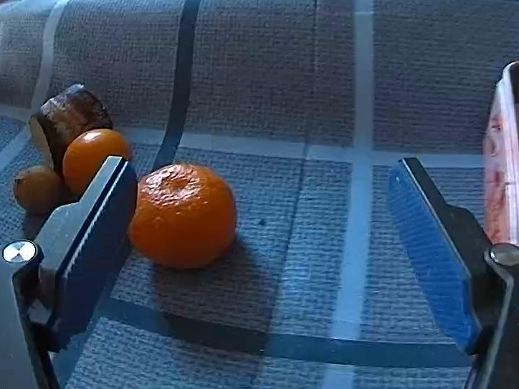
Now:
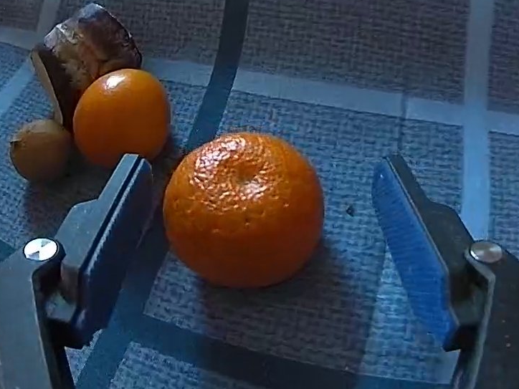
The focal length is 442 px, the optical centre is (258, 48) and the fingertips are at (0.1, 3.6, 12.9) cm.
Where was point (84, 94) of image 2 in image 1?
[70, 145]
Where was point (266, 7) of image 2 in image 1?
[203, 86]
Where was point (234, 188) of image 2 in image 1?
[171, 193]
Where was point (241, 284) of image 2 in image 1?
[176, 265]
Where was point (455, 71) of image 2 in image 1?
[346, 124]
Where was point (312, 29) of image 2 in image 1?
[237, 100]
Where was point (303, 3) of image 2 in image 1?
[230, 82]
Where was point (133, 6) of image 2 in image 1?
[106, 89]
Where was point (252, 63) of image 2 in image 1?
[194, 127]
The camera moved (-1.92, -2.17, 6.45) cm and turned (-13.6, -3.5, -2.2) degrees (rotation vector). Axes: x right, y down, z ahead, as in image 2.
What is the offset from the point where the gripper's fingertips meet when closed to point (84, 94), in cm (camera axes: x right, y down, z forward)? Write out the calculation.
Match in image 1: (70, 145)
Lens distortion: too large to triangulate
Depth by eye ~ 14.9 cm
Right of the camera ~ -6.3 cm
Down from the camera ~ 1.6 cm
From the fingertips = (right, down, depth) - fingertips = (-6.3, 1.6, 14.9) - (0.1, 3.6, 12.9) = (-6.4, -2.0, 2.0) cm
Between the fingers? no
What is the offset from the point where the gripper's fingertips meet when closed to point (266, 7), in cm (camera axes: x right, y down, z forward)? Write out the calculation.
Match in image 1: (203, 86)
Lens distortion: small
Corrected for the turn = (203, 86) rotated by (13.6, 3.5, 2.2) degrees = (231, -21)
Parallax in x = 231 - 266 = -35 px
Pixels from centre = 231 - 258 = -27 px
Depth = (focal length * move right - pixels from centre * move ahead) / parallax = (442 * (-1.92) - (-27) * 6.45) / (-35) = (-848.64 - (-174.15)) / (-35) = -674.49 / (-35) = 19.3 cm
Right of the camera = (x - centre x) * depth / focal length = (266 - 258) * 19.3 / 442 = 0.3 cm
Down from the camera = (y - centre y) * depth / focal length = (7 - 48) * 19.3 / 442 = -1.8 cm
From the fingertips = (right, down, depth) - fingertips = (0.3, -1.8, 19.3) - (0.1, 3.6, 12.9) = (0.2, -5.4, 6.4) cm
Between the fingers? no
